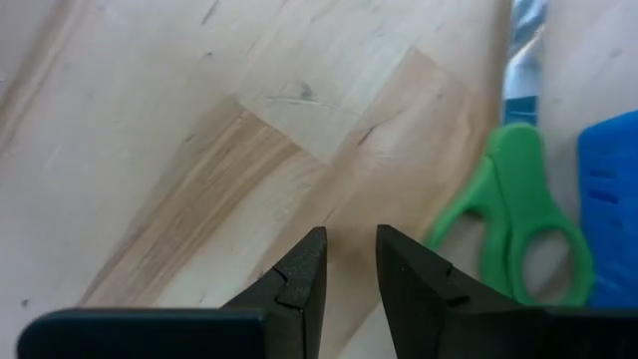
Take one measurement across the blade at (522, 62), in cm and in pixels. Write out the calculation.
Physical size: about 1.2 cm
Endpoints: (506, 61), (541, 64)
Size in pixels = sqrt((541 - 506)^2 + (64 - 61)^2) = 35 px
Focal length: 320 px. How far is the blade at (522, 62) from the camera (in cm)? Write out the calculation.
Distance = focal length * physical size / size in pixels = 320 * 1.2 / 35 = 11.0 cm
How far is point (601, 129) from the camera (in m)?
0.10
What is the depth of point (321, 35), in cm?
10.4
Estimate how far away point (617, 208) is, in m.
0.09
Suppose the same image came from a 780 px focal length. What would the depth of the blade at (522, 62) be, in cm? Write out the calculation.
Distance = focal length * physical size / size in pixels = 780 * 1.2 / 35 = 26.7 cm
